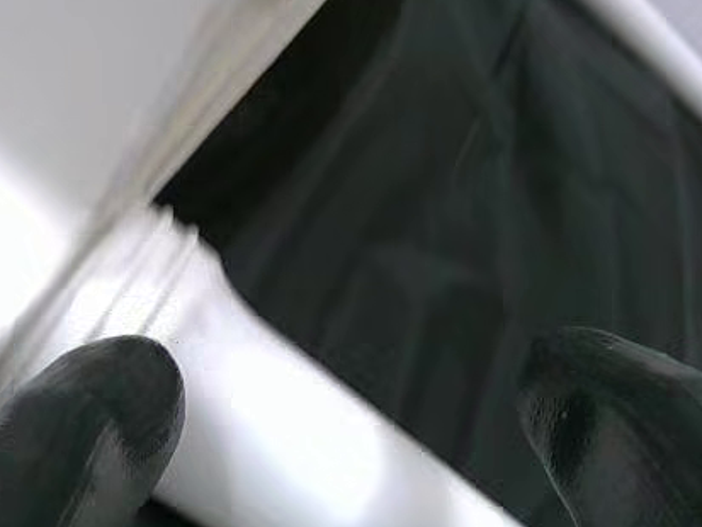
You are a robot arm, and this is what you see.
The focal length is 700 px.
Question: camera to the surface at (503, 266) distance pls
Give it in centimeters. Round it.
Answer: 26

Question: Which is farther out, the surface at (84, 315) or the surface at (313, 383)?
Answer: surface at (313, 383)

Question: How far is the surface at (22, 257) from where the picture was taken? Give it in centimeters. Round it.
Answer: 10

